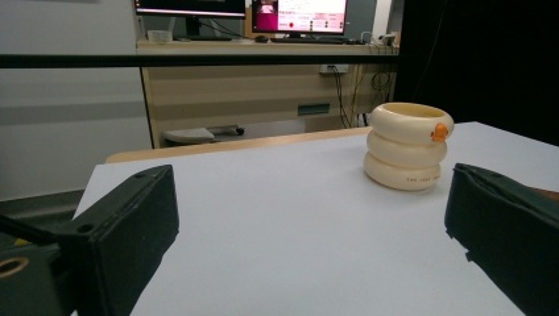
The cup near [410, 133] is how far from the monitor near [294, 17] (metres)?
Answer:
1.648 m
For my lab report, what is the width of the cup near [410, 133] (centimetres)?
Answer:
9.9 cm
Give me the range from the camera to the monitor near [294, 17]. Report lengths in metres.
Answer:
1.761 m
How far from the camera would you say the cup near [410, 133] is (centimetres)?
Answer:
34.3 cm
